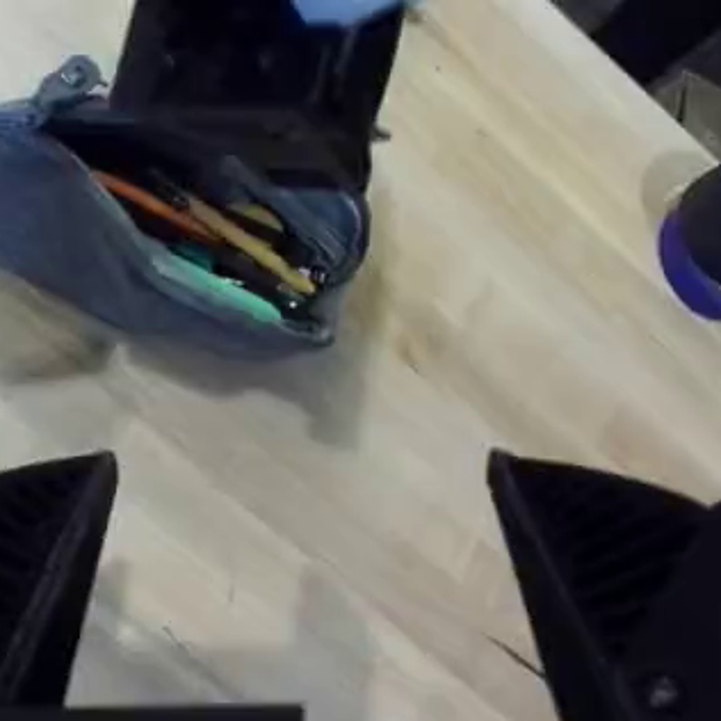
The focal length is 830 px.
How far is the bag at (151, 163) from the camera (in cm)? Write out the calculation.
Physical size ≈ 19.6 cm
Endpoints: (28, 100), (356, 269)
Apparent size = sqrt((356 - 28)^2 + (269 - 100)^2) = 369 px
Depth = focal length * physical size / apparent size = 830 * 19.6 / 369 = 44.1 cm
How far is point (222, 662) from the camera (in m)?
0.46
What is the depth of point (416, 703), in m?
0.49
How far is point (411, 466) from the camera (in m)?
0.52
